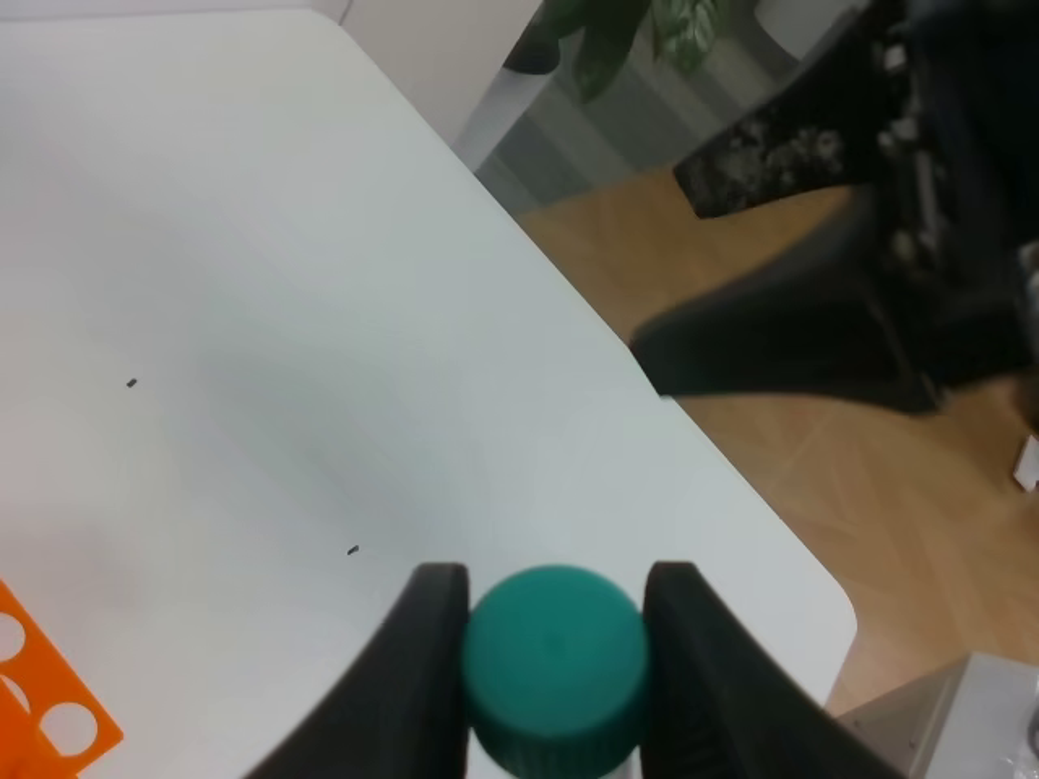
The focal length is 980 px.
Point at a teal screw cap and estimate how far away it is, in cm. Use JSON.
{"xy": [557, 645], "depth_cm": 10.5}
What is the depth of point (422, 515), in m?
0.481
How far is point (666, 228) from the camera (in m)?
2.462
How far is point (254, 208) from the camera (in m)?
0.537
